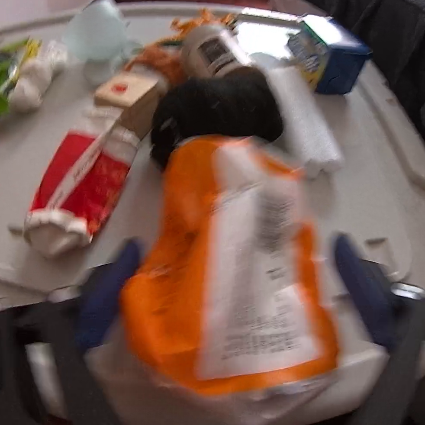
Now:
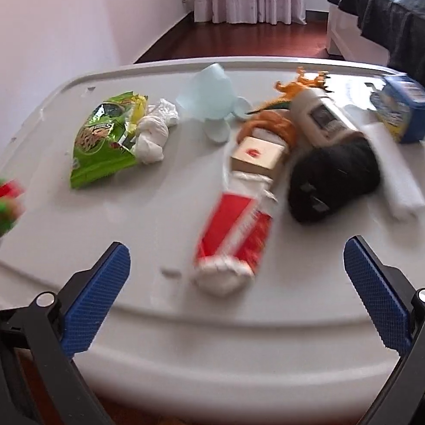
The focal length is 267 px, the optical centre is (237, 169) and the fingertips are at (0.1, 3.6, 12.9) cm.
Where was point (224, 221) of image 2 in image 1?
[61, 166]
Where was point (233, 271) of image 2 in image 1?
[57, 226]
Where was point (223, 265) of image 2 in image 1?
[47, 218]
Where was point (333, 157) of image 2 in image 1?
[209, 91]
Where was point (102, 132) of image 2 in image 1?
out of view
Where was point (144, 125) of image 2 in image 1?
[25, 69]
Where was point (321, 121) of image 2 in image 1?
[211, 56]
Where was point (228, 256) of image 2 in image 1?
[57, 208]
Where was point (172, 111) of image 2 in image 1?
[60, 55]
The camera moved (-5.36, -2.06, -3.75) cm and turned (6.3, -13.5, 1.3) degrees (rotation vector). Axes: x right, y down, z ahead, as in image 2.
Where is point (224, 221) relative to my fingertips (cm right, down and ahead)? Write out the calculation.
Match in image 1: (61, 166)
Lens distortion: too large to triangulate
Depth by eye: about 17.1 cm
Right of the camera = (x - centre x) * depth / focal length = (224 - 237) * 17.1 / 267 = -0.8 cm
Down from the camera = (y - centre y) * depth / focal length = (221 - 169) * 17.1 / 267 = 3.3 cm
Offset = (right, down, depth) - fingertips = (-0.8, 3.3, 17.1) - (0.1, 3.6, 12.9) = (-0.9, -0.3, 4.2) cm
Is that point where the fingertips would close? no
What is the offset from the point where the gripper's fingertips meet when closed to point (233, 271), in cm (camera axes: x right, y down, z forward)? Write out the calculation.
Match in image 1: (57, 226)
Lens distortion: too large to triangulate
Depth by eye: about 15.4 cm
Right of the camera: about -0.3 cm
Down from the camera: about 6.2 cm
Offset = (right, down, depth) - fingertips = (-0.3, 6.2, 15.4) - (0.1, 3.6, 12.9) = (-0.4, 2.6, 2.5) cm
Is that point where the fingertips would close? no
